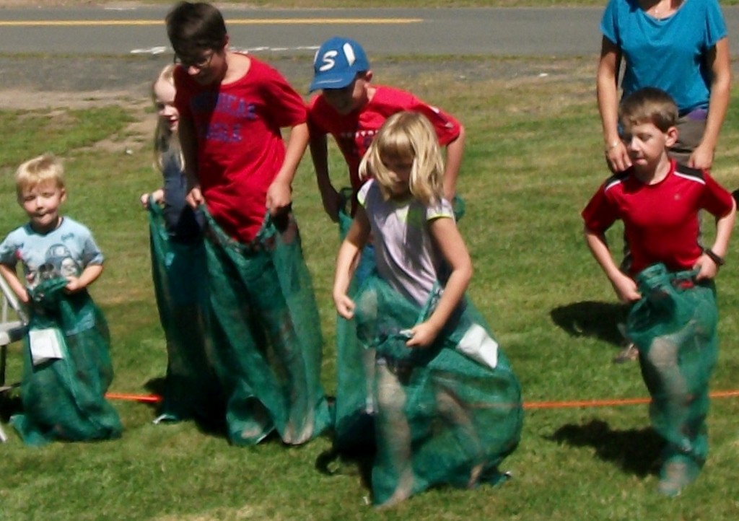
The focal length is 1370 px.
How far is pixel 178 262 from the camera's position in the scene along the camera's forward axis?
5672mm

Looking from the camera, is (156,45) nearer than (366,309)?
No

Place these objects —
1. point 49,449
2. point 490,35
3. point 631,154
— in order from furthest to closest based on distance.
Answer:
1. point 490,35
2. point 49,449
3. point 631,154

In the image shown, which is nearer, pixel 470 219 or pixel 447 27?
pixel 470 219

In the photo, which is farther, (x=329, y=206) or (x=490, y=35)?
(x=490, y=35)

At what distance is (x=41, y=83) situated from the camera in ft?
50.6

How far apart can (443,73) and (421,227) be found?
10.5 metres

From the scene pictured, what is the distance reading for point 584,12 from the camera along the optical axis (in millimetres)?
20000

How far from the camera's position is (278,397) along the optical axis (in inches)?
214

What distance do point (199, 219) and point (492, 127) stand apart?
277 inches

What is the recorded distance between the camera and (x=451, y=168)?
5.05 m

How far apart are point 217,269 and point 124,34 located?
15.1 meters

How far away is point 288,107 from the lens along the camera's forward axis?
16.9 feet

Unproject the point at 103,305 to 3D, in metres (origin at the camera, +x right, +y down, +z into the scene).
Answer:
(-1.53, 0.26, 7.86)

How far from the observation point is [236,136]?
5.11 meters

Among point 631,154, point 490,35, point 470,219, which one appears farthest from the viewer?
point 490,35

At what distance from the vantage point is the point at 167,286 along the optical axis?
5.74 meters

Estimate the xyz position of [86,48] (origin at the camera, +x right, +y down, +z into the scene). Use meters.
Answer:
(-3.79, -2.84, 18.36)

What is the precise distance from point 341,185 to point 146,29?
35.4 feet

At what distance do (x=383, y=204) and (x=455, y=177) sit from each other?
1.93 ft

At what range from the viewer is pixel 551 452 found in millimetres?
5191

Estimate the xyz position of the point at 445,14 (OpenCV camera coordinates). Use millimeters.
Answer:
(1150, -3712, 20672)

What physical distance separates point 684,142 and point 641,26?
0.55 m
